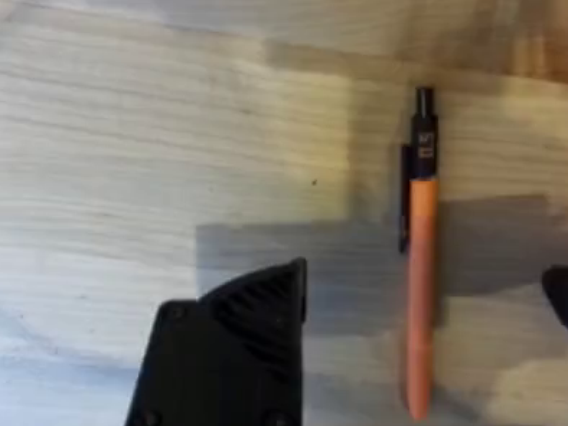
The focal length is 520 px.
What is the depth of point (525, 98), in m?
0.202
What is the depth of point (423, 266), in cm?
21.4
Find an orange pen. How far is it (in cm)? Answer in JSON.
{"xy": [418, 153], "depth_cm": 19.8}
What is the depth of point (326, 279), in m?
0.222
